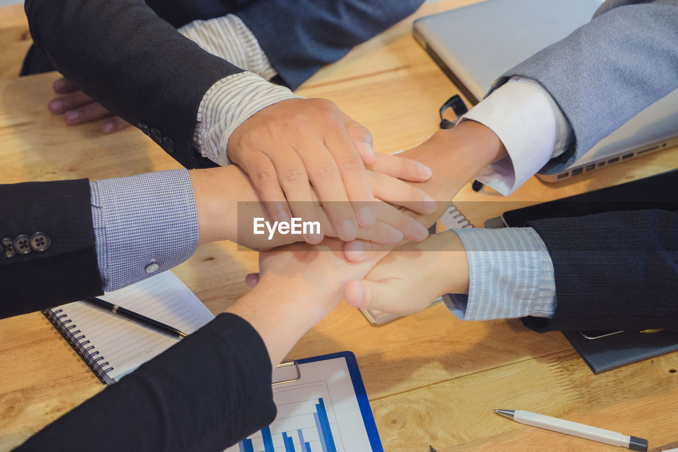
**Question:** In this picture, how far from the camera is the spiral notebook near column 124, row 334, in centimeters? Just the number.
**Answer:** 72.8

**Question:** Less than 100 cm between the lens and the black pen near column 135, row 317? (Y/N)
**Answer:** Y

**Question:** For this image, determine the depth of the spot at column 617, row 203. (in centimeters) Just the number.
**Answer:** 82.3

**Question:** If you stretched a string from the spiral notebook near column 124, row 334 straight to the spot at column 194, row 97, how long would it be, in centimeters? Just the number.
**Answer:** 24.9

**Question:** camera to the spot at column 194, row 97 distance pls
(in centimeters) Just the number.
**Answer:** 78.6

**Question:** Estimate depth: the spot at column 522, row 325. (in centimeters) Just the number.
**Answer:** 75.9

